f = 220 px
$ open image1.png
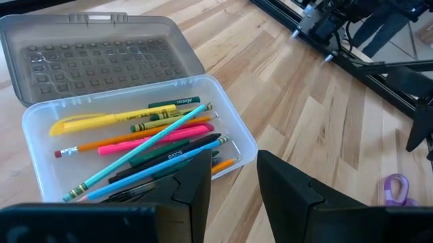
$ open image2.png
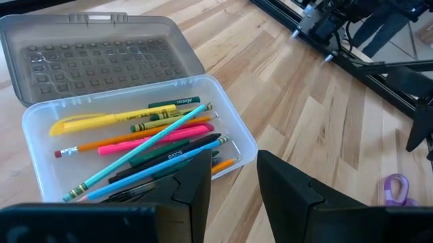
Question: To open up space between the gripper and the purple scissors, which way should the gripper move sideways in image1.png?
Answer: left

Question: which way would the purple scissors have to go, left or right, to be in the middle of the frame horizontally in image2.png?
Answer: left

